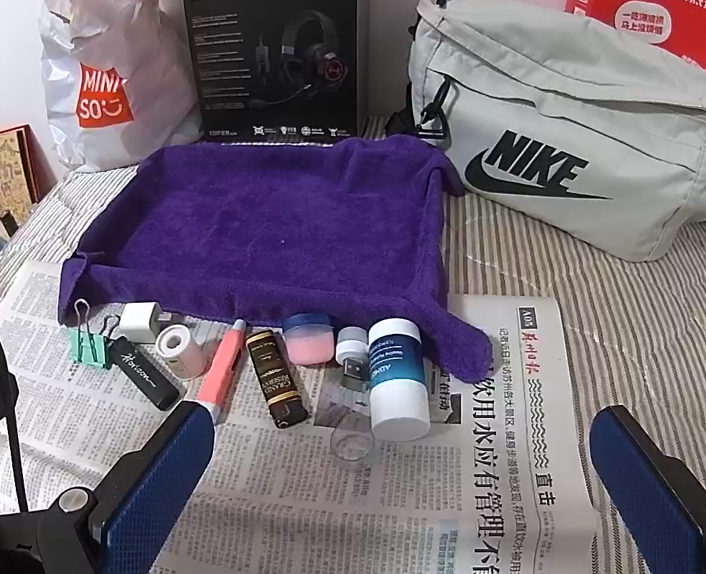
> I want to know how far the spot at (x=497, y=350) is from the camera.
Around 12.1 inches
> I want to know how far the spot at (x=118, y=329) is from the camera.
Around 13.6 inches
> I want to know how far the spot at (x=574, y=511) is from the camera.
Around 8.5 inches
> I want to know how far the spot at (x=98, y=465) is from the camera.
Around 10.0 inches
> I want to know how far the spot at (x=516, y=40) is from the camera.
Around 13.8 inches
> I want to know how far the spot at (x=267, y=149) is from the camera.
Around 18.2 inches
